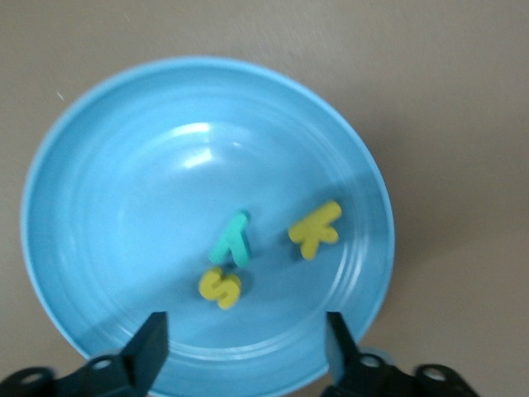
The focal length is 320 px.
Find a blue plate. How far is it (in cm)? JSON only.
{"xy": [99, 165], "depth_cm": 17.4}
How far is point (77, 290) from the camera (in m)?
0.185
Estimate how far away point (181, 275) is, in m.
0.192
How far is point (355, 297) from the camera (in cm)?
18.6
